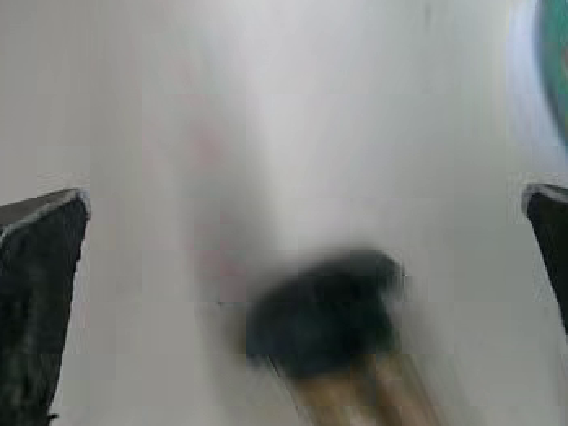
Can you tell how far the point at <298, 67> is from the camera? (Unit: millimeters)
Approx. 179 mm
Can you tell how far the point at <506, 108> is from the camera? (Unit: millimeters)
Approx. 197 mm
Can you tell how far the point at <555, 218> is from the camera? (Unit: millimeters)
Approx. 94 mm
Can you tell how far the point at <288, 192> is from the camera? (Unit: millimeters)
Approx. 169 mm
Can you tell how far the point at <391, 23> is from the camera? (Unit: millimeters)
Approx. 193 mm
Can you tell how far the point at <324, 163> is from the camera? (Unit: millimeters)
Approx. 175 mm
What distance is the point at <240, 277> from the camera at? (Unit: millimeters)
Approx. 158 mm
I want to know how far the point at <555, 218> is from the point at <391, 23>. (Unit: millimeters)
Approx. 115 mm
